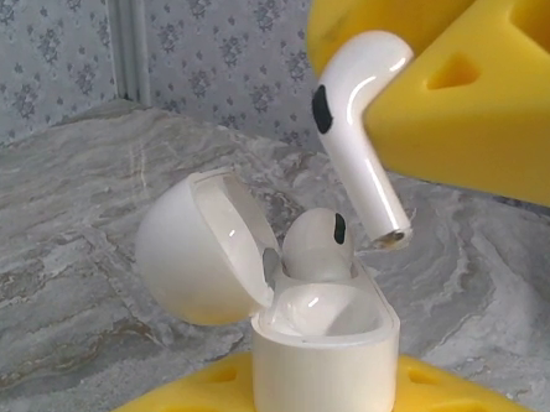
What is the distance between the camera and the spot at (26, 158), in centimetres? 63.9 cm
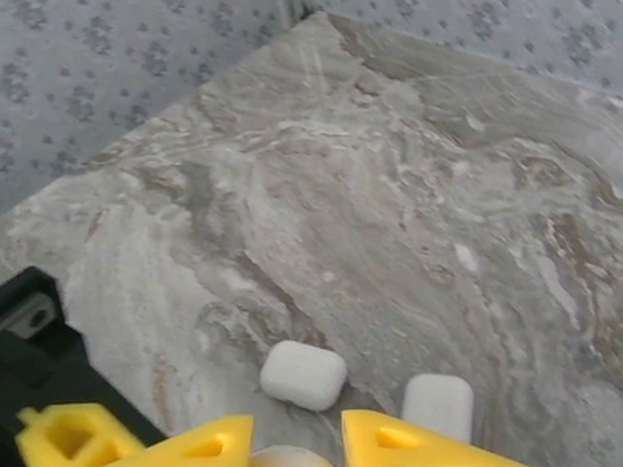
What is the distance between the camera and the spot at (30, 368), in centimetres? 15.7 cm
